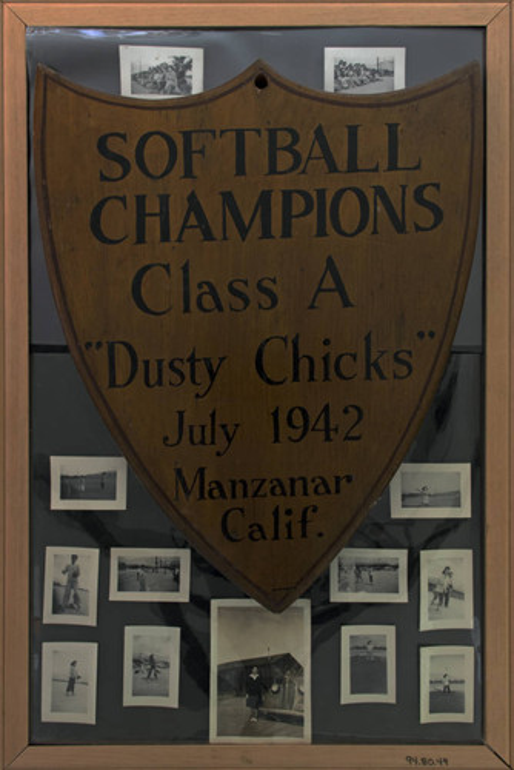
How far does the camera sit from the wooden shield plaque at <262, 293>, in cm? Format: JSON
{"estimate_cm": 111.2}
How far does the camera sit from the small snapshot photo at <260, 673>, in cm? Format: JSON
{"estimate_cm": 114.1}
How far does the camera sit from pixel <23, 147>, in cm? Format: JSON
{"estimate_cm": 114.6}
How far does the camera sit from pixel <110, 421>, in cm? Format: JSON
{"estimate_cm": 111.3}
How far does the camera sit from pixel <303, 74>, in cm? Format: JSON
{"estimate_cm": 113.7}
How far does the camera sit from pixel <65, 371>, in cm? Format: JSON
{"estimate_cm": 114.9}
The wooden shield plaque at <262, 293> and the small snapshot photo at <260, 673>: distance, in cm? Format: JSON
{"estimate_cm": 40.5}
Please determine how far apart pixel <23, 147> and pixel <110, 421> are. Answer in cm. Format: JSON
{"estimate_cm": 31.0}
